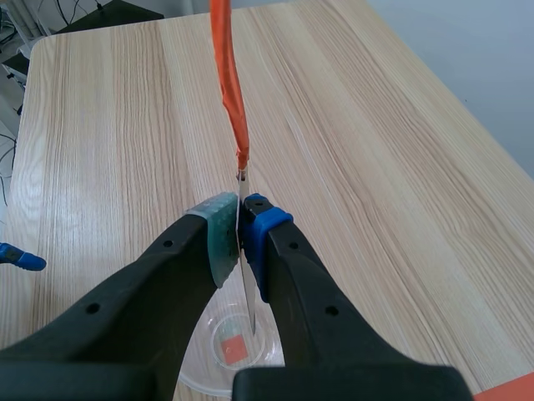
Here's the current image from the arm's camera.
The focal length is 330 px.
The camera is 31.7 centimeters above the tabletop.
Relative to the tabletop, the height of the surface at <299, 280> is 24.4 centimeters.
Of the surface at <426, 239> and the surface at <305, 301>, the surface at <305, 301> is higher.
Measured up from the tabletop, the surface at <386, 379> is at 26.6 centimeters.
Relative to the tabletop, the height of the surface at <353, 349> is 25.4 centimeters.
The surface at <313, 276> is 24.3 centimeters above the tabletop.
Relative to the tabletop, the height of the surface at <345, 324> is 25.1 centimeters.
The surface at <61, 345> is 25.6 centimeters above the tabletop.
